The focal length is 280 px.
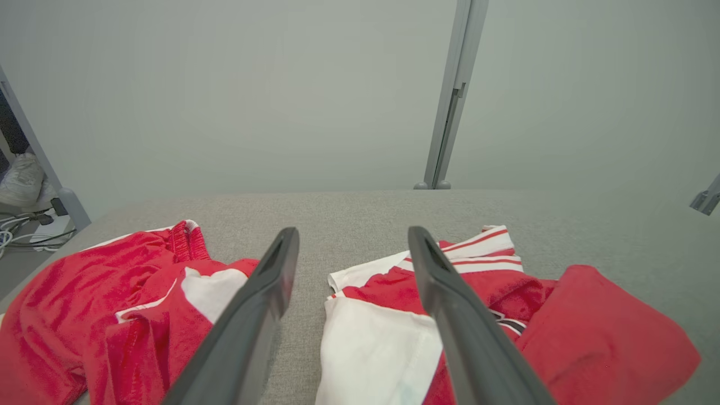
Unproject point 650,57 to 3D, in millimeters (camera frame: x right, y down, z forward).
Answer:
(720, -393, 629)

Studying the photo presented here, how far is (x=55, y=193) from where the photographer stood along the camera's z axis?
2.144ft

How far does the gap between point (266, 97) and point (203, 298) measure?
0.554m

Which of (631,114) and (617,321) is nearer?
(617,321)

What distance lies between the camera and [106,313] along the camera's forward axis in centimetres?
22.2

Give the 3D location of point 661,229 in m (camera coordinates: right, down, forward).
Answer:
(0.465, 0.022, 0.399)

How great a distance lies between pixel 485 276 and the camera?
0.209m

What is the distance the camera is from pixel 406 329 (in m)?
0.176

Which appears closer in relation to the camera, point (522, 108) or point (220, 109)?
point (220, 109)

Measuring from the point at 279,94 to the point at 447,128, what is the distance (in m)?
0.414

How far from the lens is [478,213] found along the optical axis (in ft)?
1.291

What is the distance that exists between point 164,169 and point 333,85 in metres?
0.460

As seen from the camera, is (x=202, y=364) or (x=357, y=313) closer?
(x=202, y=364)

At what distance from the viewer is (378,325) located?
184 millimetres

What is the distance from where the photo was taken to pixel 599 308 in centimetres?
18.7

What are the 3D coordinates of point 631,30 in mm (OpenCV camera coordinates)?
(636, -435, 594)

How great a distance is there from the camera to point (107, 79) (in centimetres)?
54.1

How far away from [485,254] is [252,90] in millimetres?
576

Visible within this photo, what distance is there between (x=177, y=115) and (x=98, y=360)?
59.2 cm

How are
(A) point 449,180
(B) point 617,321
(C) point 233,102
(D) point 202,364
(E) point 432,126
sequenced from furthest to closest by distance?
(A) point 449,180 → (E) point 432,126 → (C) point 233,102 → (B) point 617,321 → (D) point 202,364

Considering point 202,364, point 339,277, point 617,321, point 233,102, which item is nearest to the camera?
point 202,364

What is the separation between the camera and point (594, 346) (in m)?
0.165

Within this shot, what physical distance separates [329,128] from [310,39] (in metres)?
0.185
